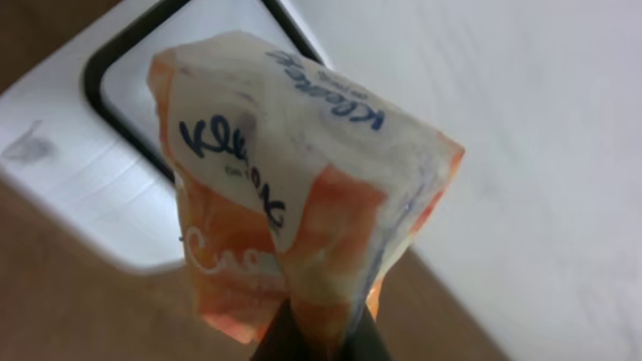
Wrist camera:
Comparing how far the point at <493, 52> and the point at <268, 336> are from the camera, the nearer is the point at <268, 336>.
As far as I can tell, the point at <469, 8> is 19 cm from the camera.
The depth of the point at <589, 8> is 17 cm.
In this photo, of the point at <174, 30> and the point at <508, 261>, the one closer to the camera is the point at <174, 30>.
The segment joining the point at <589, 8> and the point at <508, 261> has a length of 22 cm.
The point at <441, 5> appears at a camera distance of 19 cm.
